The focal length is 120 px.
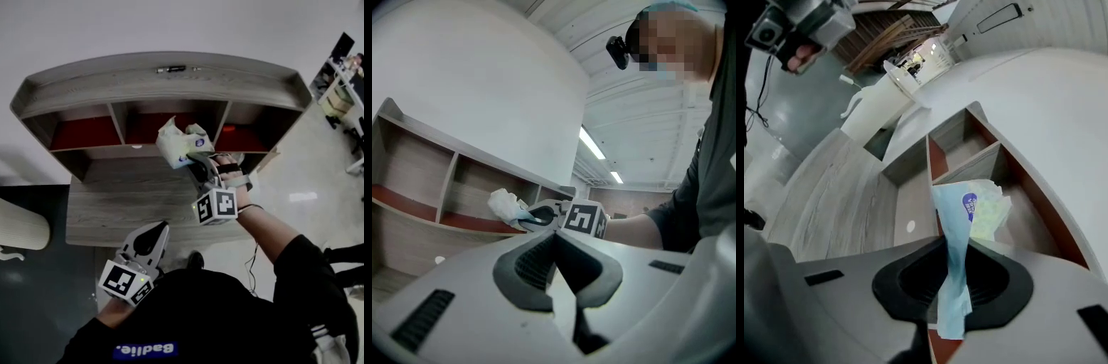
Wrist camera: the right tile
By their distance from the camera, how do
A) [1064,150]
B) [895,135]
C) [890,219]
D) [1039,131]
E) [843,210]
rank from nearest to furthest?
[1064,150]
[1039,131]
[843,210]
[890,219]
[895,135]

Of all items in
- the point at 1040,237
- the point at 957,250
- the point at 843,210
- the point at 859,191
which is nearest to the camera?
the point at 957,250

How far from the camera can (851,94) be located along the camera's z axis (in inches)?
56.79

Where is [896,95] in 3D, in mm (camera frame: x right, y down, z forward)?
(-254, -647, 826)

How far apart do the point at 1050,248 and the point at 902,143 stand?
118.9cm

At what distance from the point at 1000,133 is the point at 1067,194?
0.35 m

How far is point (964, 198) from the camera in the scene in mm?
95

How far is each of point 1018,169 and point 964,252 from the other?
23.2 centimetres

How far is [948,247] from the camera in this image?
0.09m

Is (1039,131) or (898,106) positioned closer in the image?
(1039,131)

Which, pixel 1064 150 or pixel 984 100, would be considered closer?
pixel 1064 150

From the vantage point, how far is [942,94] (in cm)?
135.6

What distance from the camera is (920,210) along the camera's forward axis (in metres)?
0.52

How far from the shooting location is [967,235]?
3.39 inches

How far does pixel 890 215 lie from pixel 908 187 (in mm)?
171

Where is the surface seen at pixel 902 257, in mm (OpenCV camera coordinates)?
(-16, 46, 72)

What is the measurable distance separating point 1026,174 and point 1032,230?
0.15m

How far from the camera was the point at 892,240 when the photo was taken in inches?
21.32

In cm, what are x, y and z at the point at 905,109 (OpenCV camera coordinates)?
(-31.3, -96.3, 152.1)

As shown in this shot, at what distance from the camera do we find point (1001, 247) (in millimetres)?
72

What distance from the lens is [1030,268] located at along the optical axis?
41mm

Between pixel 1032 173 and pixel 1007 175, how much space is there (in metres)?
0.17

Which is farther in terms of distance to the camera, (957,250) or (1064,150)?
(1064,150)
